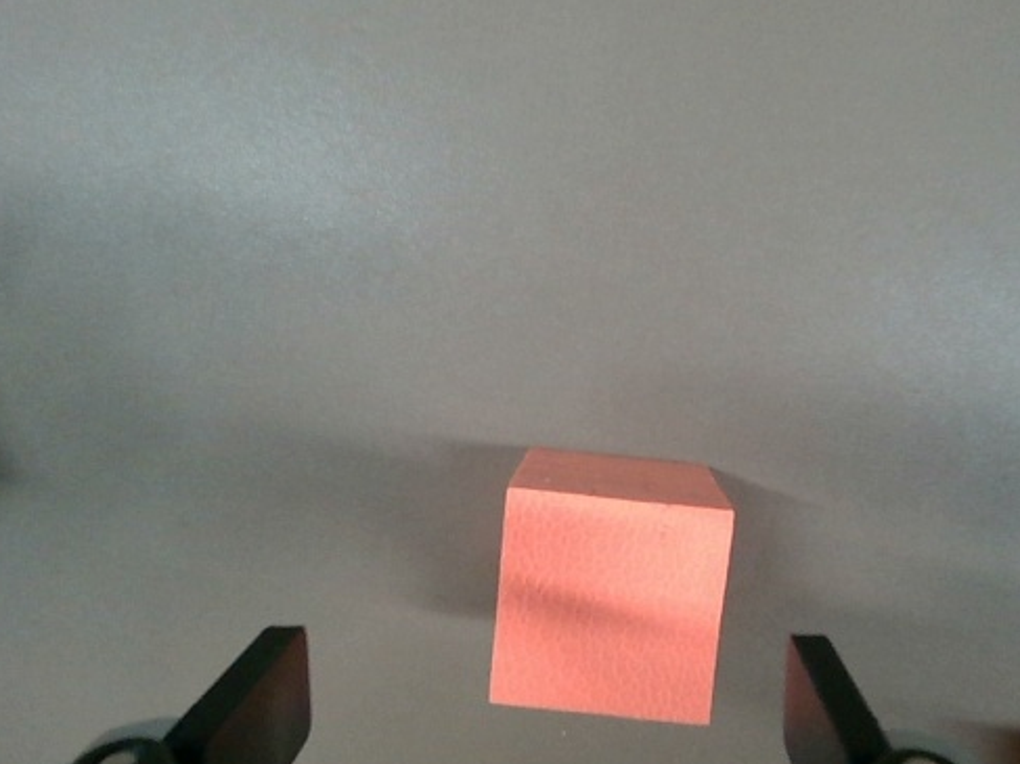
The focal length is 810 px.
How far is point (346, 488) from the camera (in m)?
0.276
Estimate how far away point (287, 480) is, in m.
0.277
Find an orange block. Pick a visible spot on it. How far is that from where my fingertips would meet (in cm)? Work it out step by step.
Where the fingertips would meet: at (548, 675), depth ≈ 16.4 cm
Orange block: at (618, 543), depth ≈ 21.2 cm
Forward = object depth - fingertip depth = 21.2 - 16.4 = 4.8 cm
Right of the fingertips ≈ 1.5 cm
Down from the fingertips ≈ -1.7 cm
Total distance = sqrt(forward^2 + right^2 + down^2) = sqrt(4.8^2 + 1.5^2 + (-1.7)^2) = 5.3 cm
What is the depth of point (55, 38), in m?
0.266
